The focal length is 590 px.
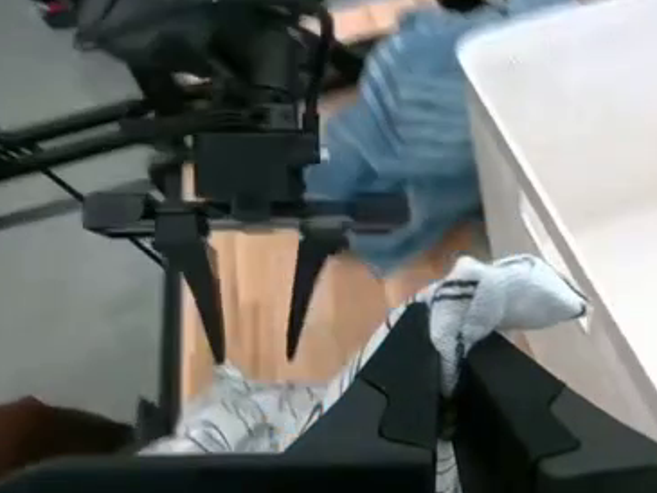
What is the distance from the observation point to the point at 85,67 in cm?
230.4

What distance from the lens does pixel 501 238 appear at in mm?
413

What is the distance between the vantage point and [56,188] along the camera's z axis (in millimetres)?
2026

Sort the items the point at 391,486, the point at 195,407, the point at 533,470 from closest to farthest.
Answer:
the point at 391,486 → the point at 533,470 → the point at 195,407

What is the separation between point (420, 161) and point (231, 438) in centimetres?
26.8

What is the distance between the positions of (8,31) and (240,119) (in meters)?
2.784

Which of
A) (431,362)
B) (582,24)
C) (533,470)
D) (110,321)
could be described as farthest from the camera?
(110,321)

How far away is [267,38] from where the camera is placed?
33.7 cm

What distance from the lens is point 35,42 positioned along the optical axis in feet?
8.249

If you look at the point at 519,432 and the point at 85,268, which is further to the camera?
the point at 85,268

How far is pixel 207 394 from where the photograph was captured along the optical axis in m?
0.448

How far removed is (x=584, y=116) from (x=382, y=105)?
0.184m

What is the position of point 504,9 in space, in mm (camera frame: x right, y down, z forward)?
(171, -229, 545)

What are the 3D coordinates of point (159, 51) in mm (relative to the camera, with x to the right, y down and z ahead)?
(-84, -98, 299)

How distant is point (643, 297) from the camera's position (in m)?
0.449

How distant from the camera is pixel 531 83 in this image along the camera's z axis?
14.39 inches

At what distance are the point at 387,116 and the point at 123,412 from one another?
1176 mm

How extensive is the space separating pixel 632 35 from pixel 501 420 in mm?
371

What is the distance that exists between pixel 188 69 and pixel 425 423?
292mm

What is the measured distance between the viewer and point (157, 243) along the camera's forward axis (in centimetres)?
34.1

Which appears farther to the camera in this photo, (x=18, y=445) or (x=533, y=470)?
(x=18, y=445)

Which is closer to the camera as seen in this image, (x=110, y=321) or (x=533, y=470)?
(x=533, y=470)

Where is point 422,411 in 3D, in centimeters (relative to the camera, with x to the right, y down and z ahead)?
(1.1, 1.9, 6.7)
